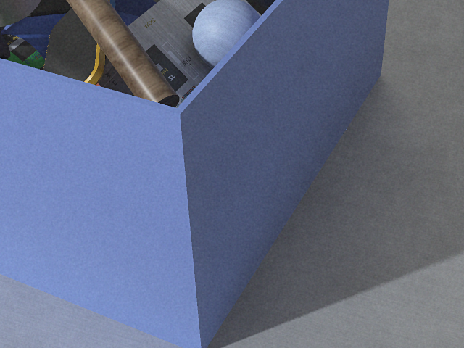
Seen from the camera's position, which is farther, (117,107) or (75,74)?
(75,74)

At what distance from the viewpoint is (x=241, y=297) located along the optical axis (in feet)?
2.080

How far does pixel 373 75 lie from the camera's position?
0.828 m

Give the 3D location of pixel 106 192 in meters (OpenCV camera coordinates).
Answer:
(-0.082, 0.012, 0.525)

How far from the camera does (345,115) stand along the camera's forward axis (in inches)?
30.46

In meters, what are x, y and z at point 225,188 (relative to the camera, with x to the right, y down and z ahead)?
(-0.004, 0.010, 0.544)

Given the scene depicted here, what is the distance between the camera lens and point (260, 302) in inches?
24.78

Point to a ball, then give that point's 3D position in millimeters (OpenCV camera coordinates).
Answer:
(221, 28), at (-8, -109, 607)

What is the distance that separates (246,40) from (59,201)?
0.172 meters

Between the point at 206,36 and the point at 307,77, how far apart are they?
8.6 centimetres

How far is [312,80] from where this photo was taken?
649 mm

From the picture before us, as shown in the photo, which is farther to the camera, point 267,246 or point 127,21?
point 127,21

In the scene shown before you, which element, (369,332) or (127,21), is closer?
(369,332)

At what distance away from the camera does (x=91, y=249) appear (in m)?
0.575

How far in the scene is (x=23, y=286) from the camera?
0.650 metres

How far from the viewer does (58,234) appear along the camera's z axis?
0.583m

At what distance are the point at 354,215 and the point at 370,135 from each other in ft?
0.372

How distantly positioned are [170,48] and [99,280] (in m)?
0.187
